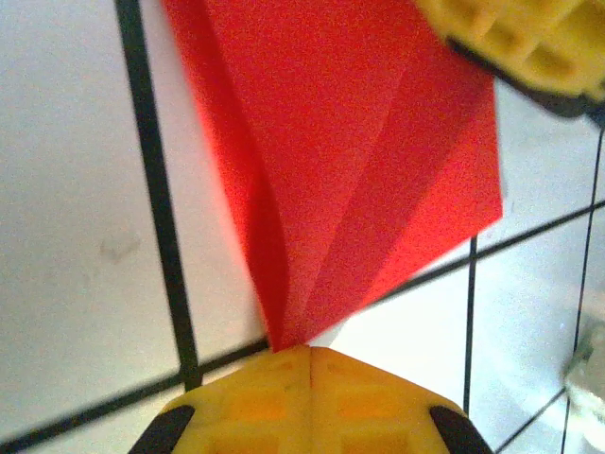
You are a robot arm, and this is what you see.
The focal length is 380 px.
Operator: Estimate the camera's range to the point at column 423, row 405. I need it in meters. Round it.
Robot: 0.06 m
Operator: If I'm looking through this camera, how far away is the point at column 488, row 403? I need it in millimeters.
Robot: 155 mm
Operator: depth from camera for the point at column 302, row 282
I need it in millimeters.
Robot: 91 mm
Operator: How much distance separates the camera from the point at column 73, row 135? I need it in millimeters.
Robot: 60 mm
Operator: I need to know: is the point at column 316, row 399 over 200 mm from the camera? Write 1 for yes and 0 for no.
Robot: 0
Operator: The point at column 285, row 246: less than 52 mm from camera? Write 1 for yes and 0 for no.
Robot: 0
